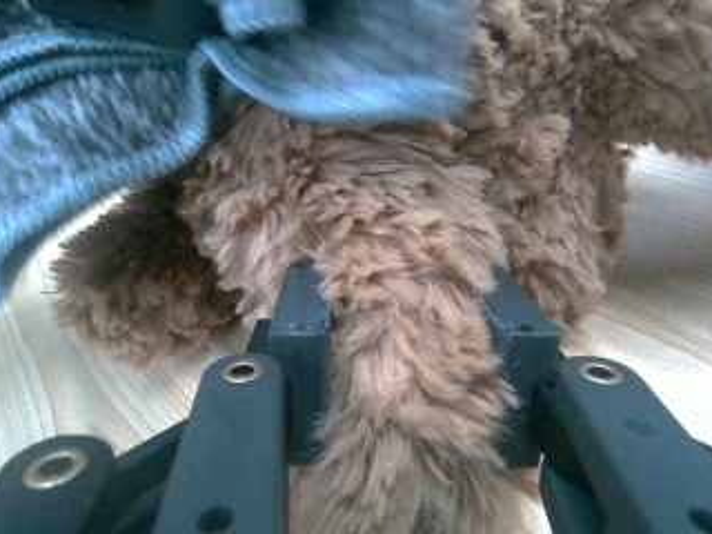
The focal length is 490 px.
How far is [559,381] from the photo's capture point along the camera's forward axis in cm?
7.1

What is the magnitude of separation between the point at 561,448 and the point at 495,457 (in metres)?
0.011

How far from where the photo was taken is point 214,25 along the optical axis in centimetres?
10.1

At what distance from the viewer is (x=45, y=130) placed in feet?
0.312

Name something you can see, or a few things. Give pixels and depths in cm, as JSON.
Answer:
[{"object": "sweater hem", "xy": [47, 134], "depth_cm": 9.5}, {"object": "brown plush leg", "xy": [403, 334], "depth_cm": 7.6}]

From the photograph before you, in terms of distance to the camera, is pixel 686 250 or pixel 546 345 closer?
pixel 546 345

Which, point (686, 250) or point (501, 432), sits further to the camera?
point (686, 250)

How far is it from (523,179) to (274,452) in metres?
0.079

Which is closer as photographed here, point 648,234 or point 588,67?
point 588,67

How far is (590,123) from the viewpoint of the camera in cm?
12.0

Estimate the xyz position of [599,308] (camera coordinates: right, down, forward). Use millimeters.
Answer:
(63, 11, 125)

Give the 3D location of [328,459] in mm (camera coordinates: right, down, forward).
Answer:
(-4, 29, 72)

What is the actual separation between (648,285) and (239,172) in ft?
0.382

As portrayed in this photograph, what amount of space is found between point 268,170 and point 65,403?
15.2 centimetres

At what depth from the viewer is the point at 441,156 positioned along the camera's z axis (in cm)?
9.2

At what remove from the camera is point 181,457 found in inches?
2.17

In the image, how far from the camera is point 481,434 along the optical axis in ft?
0.239

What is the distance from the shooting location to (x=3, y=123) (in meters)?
0.095
